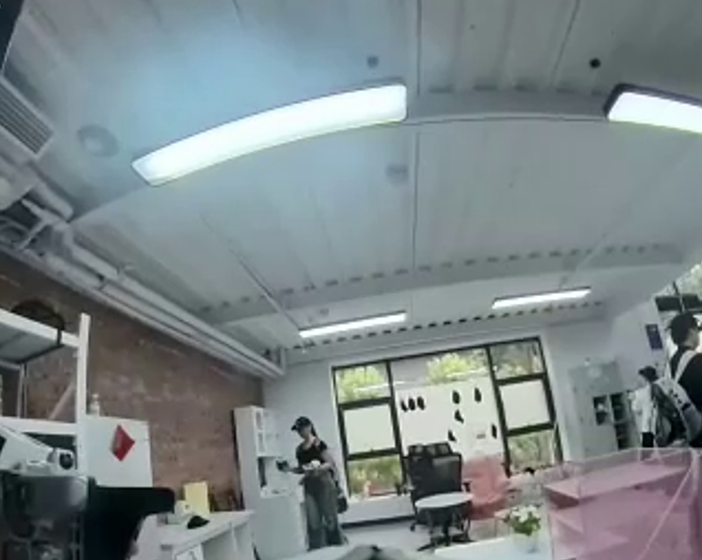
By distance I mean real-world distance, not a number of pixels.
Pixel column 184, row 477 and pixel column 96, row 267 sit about 2.01 metres from each other.
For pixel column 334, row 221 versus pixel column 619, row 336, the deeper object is pixel column 619, row 336.
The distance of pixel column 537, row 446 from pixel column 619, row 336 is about 2.23 metres.
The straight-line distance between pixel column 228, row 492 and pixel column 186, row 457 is 0.85 metres.
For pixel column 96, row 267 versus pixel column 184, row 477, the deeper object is pixel column 184, row 477.
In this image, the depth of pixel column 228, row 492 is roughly 3.18 metres.
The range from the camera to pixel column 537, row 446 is 3.94 metres.
